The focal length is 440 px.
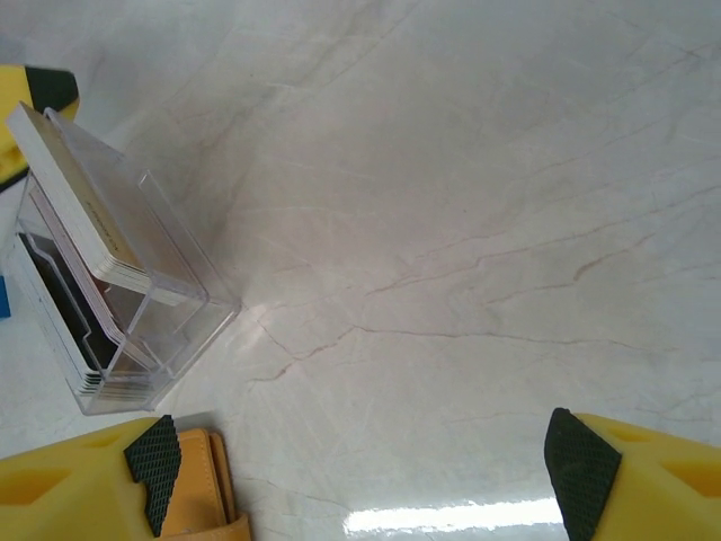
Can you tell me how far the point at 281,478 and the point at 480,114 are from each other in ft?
0.618

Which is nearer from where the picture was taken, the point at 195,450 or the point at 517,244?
the point at 517,244

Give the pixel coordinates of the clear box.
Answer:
(124,304)

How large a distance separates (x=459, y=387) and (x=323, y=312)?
6.8 centimetres

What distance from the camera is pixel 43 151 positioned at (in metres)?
0.164

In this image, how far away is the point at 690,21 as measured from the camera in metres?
0.141

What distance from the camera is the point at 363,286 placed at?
0.194 m

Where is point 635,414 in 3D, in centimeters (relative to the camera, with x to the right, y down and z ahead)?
(9.5, 4.8, 14.9)

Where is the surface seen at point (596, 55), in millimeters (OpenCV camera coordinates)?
(84, -75, 153)

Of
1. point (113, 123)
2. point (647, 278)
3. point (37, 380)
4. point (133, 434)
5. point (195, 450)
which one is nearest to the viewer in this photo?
point (133, 434)

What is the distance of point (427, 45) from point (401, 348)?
12.5 cm

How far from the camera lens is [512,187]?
166 mm

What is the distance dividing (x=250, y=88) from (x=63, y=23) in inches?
6.79

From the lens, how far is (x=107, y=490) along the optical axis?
0.070m

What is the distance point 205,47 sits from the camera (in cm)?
23.4

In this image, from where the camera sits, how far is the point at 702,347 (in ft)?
0.462

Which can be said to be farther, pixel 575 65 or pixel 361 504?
pixel 361 504

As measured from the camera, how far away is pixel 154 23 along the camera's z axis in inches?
9.89
